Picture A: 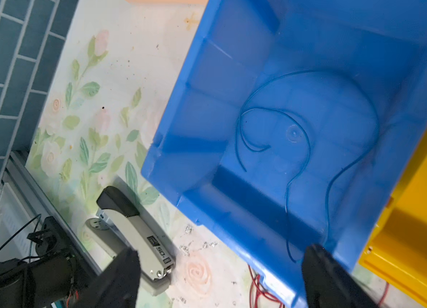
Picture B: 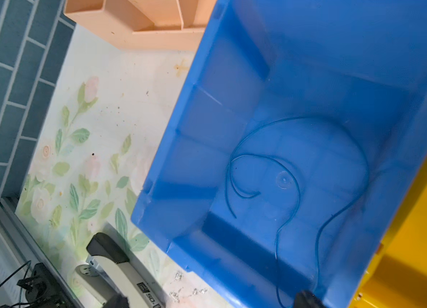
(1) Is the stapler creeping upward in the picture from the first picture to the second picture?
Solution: No
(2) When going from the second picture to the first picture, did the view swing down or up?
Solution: Down
